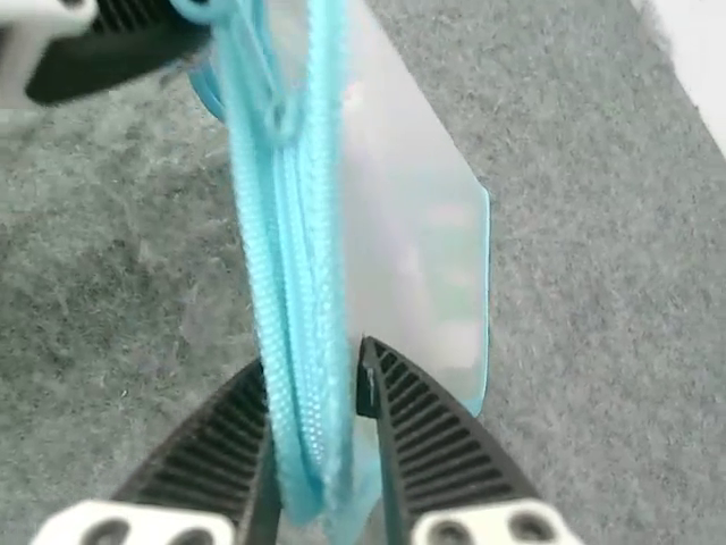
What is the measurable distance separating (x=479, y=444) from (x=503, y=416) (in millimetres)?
197

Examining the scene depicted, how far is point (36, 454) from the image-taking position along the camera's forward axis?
0.208 m

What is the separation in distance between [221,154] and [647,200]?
0.282 metres

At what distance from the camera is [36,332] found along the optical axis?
217mm

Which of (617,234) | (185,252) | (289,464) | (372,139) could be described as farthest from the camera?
(617,234)

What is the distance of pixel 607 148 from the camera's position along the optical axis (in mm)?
351

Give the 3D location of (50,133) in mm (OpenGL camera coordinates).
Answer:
(-148, 64, -236)

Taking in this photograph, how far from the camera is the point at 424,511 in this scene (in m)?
0.081

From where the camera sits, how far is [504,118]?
1.065 ft

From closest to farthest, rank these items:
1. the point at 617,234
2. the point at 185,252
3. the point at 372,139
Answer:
the point at 185,252 < the point at 372,139 < the point at 617,234

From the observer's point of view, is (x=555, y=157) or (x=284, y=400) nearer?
(x=284, y=400)

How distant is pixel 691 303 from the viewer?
344 mm

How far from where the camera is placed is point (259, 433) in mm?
99

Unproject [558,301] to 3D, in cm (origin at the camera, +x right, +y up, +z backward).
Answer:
(11.2, -1.7, -30.9)

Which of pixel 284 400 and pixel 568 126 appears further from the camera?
pixel 568 126

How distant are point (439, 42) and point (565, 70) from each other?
9.6 centimetres

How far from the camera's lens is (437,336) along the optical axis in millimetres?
264

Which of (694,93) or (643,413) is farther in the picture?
(694,93)

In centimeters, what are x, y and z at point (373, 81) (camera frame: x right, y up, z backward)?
(0.1, 11.1, -29.5)

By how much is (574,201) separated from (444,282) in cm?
11.9

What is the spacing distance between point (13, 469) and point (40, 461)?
1.0 centimetres

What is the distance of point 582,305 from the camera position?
1.031 feet

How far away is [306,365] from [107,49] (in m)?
0.081
